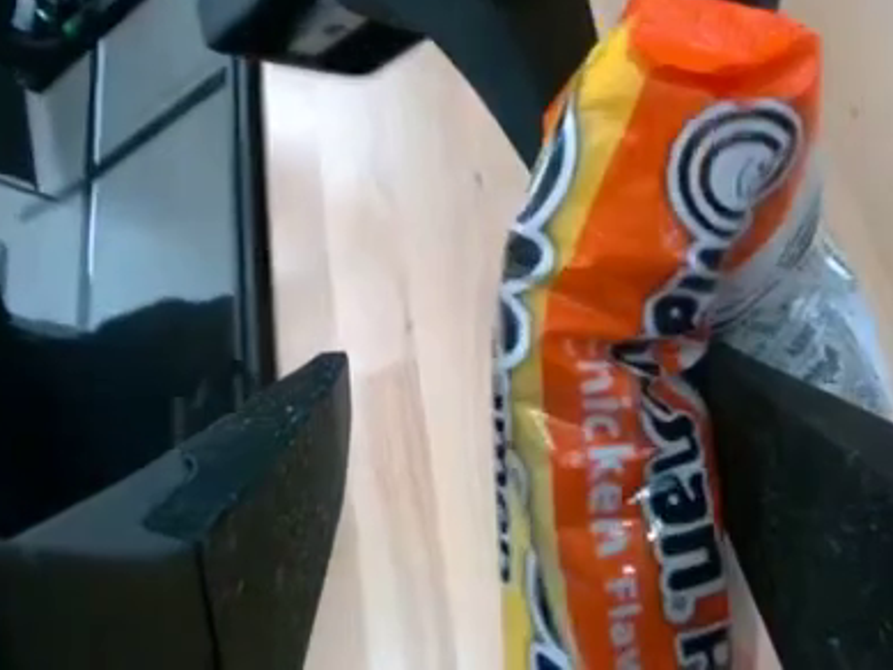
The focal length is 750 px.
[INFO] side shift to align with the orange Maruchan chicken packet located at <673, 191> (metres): 0.014 to the right
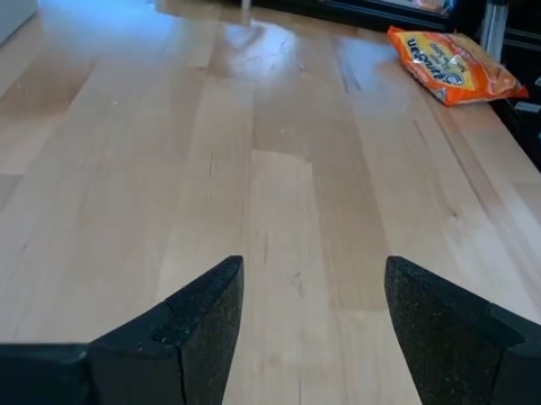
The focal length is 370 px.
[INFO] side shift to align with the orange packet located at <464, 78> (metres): 0.199 to the right
